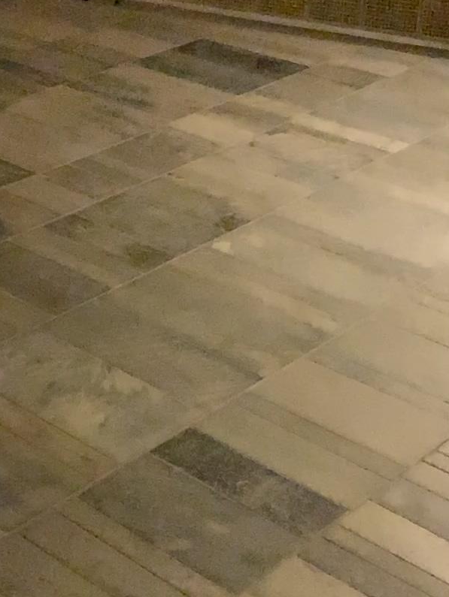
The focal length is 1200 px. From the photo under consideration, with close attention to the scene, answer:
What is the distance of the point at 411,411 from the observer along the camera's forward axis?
2.83 meters

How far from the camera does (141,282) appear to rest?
3.36 m

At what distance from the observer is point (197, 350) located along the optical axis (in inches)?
120

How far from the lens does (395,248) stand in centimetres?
359

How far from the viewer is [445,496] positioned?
255cm

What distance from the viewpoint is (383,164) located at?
4.15 m

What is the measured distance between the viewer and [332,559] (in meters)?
2.35

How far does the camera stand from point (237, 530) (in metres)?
2.41

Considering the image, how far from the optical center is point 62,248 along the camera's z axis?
3.53 m
